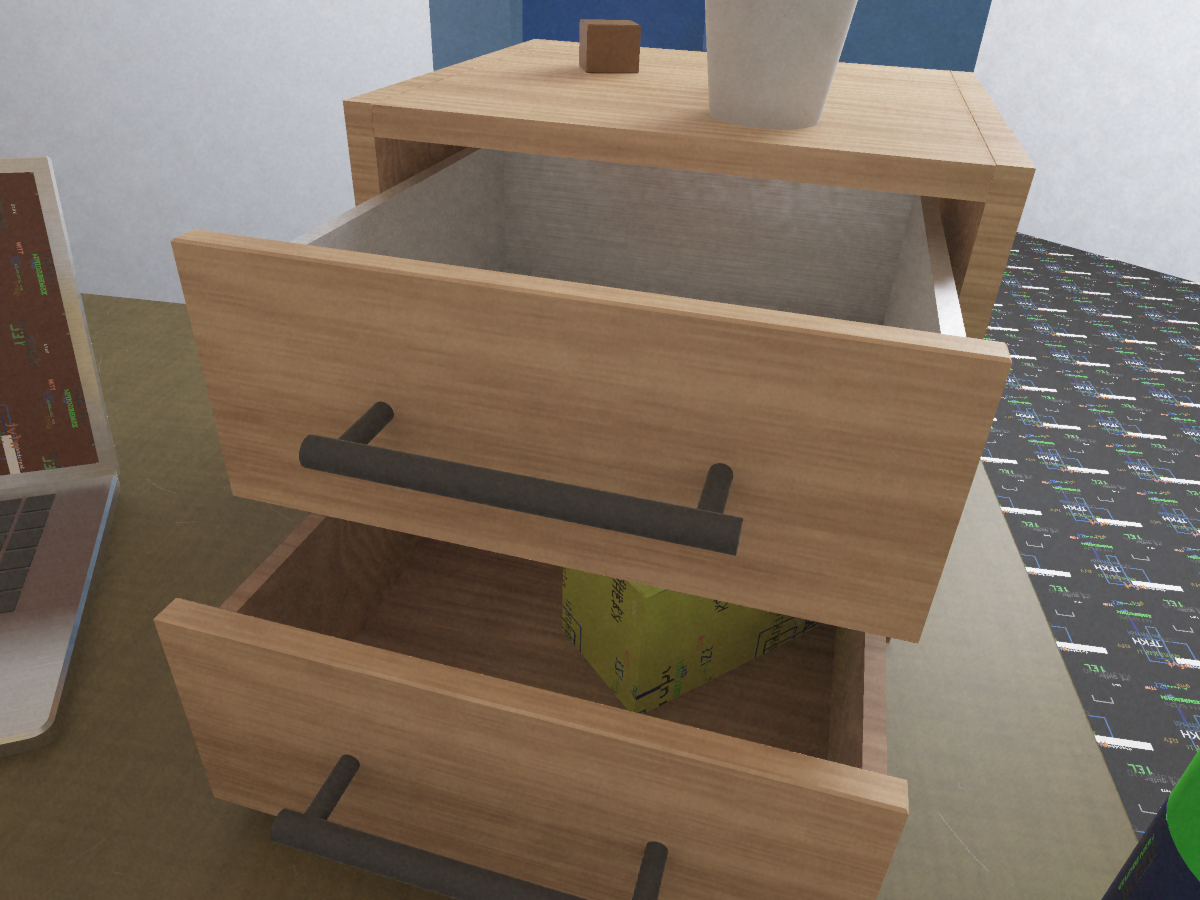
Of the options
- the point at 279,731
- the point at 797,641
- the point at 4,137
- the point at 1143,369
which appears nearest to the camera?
the point at 279,731

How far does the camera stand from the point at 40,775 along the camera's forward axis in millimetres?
379

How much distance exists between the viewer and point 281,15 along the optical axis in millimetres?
2157

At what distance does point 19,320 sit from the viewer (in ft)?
1.71

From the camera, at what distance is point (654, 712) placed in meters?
0.40

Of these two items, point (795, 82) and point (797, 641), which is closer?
point (795, 82)

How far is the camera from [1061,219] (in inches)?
119.36

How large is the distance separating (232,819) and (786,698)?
0.848ft

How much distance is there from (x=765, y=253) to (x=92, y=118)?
2.10 m

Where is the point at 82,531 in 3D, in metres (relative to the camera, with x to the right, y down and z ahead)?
(-0.314, 0.049, 0.506)

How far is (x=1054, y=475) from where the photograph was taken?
174.7 centimetres

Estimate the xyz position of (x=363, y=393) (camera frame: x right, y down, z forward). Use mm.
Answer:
(-81, -19, 286)

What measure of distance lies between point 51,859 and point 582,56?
0.48m

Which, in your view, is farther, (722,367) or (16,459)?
(16,459)

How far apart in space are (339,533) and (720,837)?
0.731ft

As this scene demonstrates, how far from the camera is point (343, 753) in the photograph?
31.0 cm

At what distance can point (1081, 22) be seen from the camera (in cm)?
278.7
